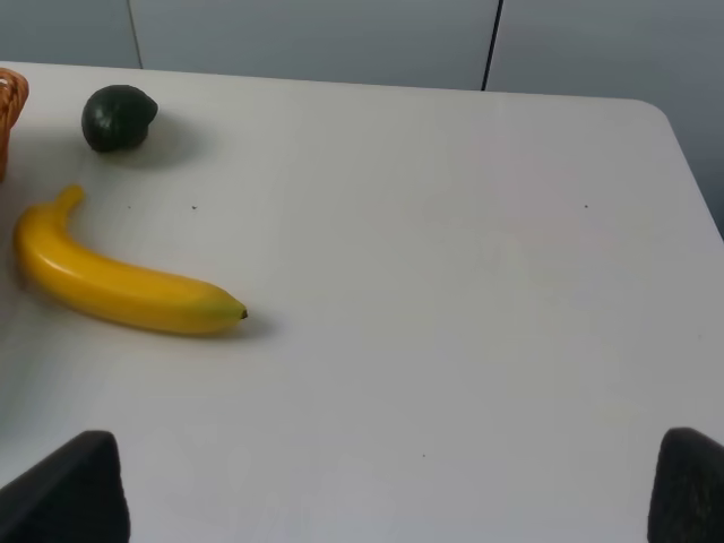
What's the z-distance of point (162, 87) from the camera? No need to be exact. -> Estimated at 62 cm.
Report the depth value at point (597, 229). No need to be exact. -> It's roughly 54 cm from the lens.
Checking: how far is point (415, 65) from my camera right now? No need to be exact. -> About 74 cm from the camera.
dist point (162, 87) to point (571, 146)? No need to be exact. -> Roughly 37 cm.
